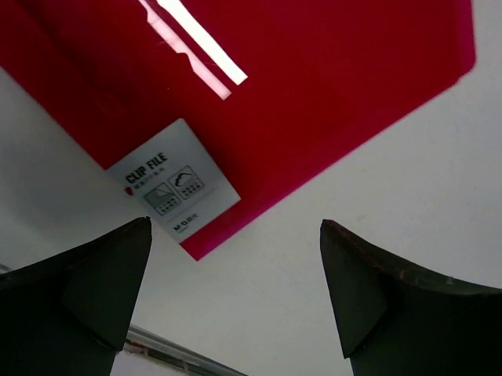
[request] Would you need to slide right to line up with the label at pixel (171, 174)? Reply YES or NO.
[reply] NO
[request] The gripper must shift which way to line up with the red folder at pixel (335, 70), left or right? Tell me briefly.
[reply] To reach the red folder at pixel (335, 70), the hand has to go right.
